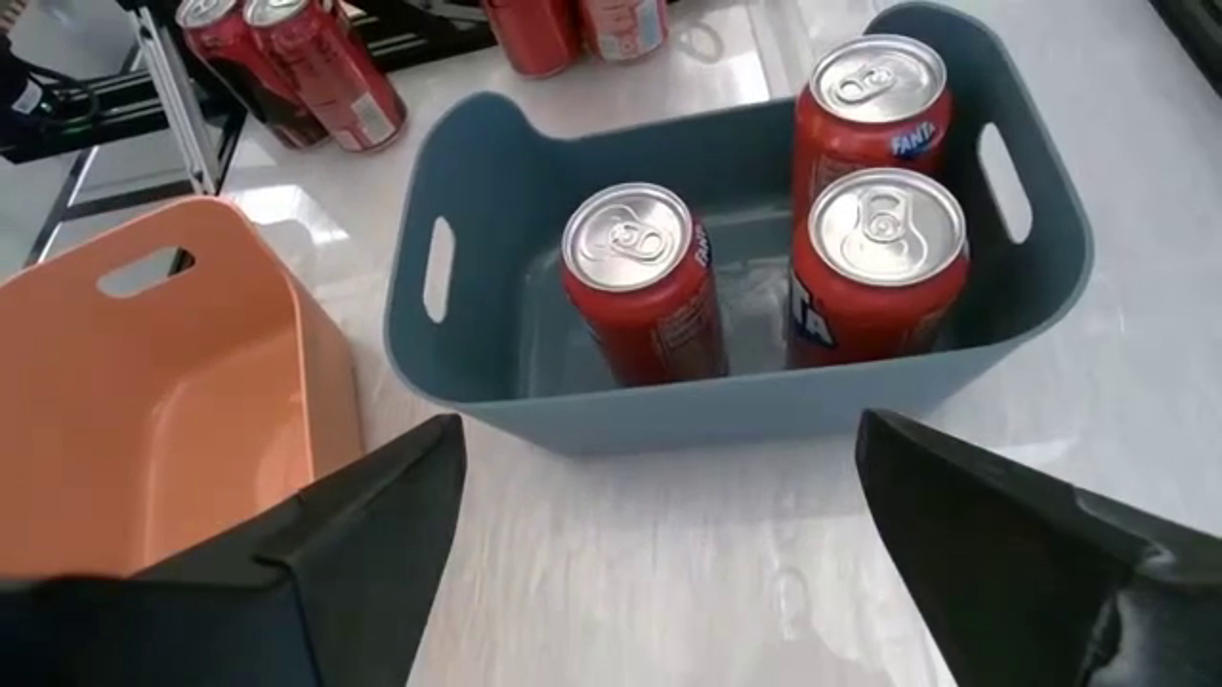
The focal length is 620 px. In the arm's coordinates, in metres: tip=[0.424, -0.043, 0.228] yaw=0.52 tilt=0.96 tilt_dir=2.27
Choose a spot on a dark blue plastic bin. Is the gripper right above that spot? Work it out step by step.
Dark blue plastic bin: at (503, 361)
Where the gripper would land: (745, 636)
Error right in the image ≈ -0.120 m
Error up in the image ≈ 0.146 m
Image right, in the arm's axes = (cos(yaw), sin(yaw)) = (cos(0.52), sin(0.52)) = (0.868, 0.497)
Image up, in the arm's axes = (-sin(yaw), cos(yaw)) = (-0.497, 0.868)
Move = error right * image right + error up * image up = -0.120 * (0.868, 0.497) + 0.146 * (-0.497, 0.868) = (-0.177, 0.067) m
New position = tip + move = (0.424, -0.043) + (-0.177, 0.067) = (0.247, 0.024) m
Length of the move = sqrt((-0.177)^2 + 0.067^2) = 0.189 m
Lined up (within 0.02 m)? 0.189 >= 0.02, so no
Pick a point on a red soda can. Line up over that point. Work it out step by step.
Red soda can: at (881, 247)
Where the gripper would land: (745, 636)
Error right in the image ≈ 0.070 m
Error up in the image ≈ 0.111 m
Image right, in the arm's axes = (cos(yaw), sin(yaw)) = (cos(0.52), sin(0.52)) = (0.868, 0.497)
Image up, in the arm's axes = (-sin(yaw), cos(yaw)) = (-0.497, 0.868)
Move = error right * image right + error up * image up = 0.070 * (0.868, 0.497) + 0.111 * (-0.497, 0.868) = (0.006, 0.131) m
New position = tip + move = (0.424, -0.043) + (0.006, 0.131) = (0.430, 0.088) m
Length of the move = sqrt(0.006^2 + 0.131^2) = 0.131 m
Lined up before the move (within 0.02 m)? 0.131 >= 0.02, so no
